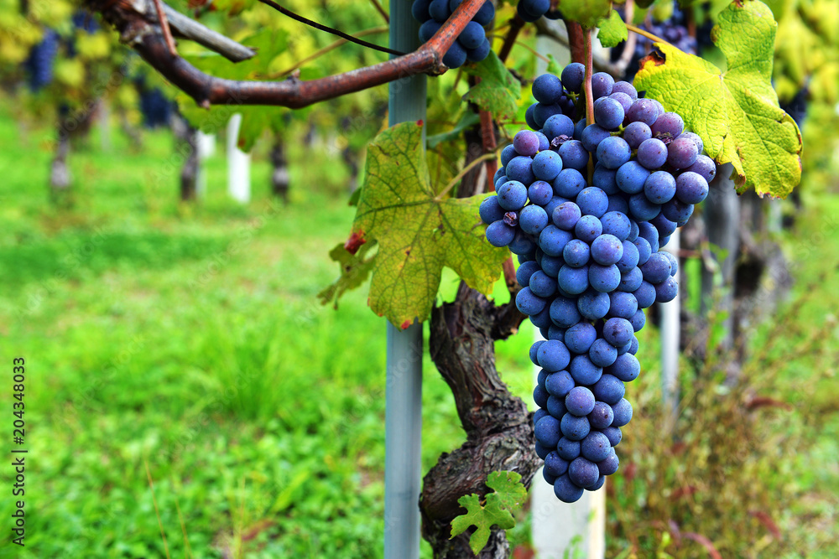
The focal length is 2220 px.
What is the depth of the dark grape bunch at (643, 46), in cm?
177.5
